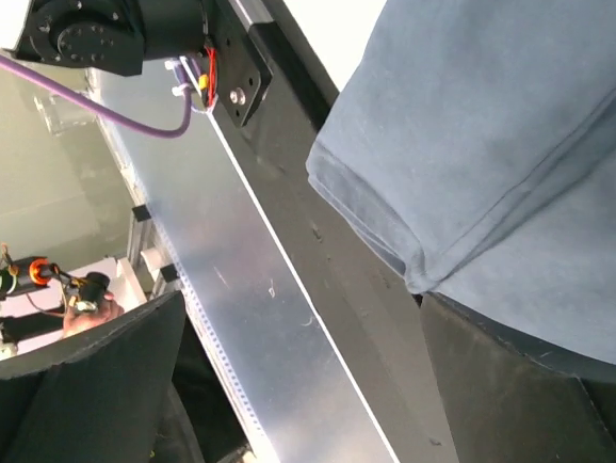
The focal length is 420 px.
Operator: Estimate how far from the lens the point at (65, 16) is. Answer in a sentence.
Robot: The point at (65, 16) sits about 26.2 centimeters away.
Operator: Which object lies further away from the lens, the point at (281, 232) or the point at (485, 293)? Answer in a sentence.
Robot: The point at (281, 232) is further.
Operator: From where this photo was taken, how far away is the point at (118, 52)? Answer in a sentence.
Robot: I'd estimate 29.9 centimeters.
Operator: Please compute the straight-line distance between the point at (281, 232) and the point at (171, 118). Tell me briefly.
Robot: About 24.7 centimeters, straight-line.
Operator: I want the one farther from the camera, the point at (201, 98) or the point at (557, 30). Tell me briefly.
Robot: The point at (201, 98).
